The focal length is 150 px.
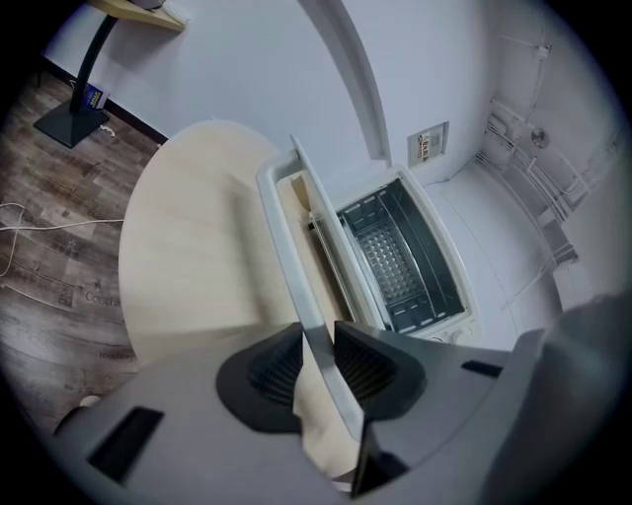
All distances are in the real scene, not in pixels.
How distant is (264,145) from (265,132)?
731 mm

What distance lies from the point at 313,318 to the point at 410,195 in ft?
0.99

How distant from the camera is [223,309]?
8.9 cm

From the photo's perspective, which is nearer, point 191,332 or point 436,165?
point 191,332

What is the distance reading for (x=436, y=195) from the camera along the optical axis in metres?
1.47

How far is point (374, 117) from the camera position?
2.848 ft

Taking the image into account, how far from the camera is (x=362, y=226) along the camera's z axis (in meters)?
0.47

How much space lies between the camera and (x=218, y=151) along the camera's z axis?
15.3 centimetres

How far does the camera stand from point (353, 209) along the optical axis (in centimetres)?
33.9

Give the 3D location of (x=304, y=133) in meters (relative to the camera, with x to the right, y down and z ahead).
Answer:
(-0.091, -0.856, 0.902)

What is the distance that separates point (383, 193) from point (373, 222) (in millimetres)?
152

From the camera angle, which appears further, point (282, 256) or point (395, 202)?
point (395, 202)

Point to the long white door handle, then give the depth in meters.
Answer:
[313,325], 0.099 meters

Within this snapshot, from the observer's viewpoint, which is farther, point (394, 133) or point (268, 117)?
point (394, 133)

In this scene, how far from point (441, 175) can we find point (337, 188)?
1393mm

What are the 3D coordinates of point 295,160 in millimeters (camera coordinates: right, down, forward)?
(-20, -85, 124)

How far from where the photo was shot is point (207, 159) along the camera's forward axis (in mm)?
130

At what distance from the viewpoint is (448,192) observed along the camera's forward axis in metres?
1.41
